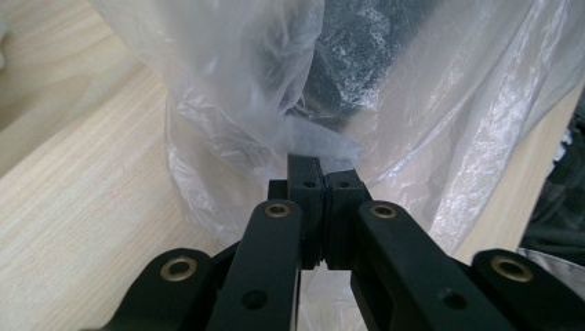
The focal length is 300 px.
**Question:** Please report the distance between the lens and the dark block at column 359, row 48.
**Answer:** From the viewpoint of this photo, the dark block at column 359, row 48 is 139 mm away.

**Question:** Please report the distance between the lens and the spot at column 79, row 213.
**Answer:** From the viewpoint of this photo, the spot at column 79, row 213 is 132 mm away.

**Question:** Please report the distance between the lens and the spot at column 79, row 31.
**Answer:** From the viewpoint of this photo, the spot at column 79, row 31 is 159 mm away.

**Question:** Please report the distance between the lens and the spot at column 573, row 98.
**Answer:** From the viewpoint of this photo, the spot at column 573, row 98 is 217 mm away.

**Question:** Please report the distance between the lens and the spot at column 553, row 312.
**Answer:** From the viewpoint of this photo, the spot at column 553, row 312 is 50 mm away.

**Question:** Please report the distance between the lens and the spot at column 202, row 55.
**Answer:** From the viewpoint of this photo, the spot at column 202, row 55 is 127 mm away.

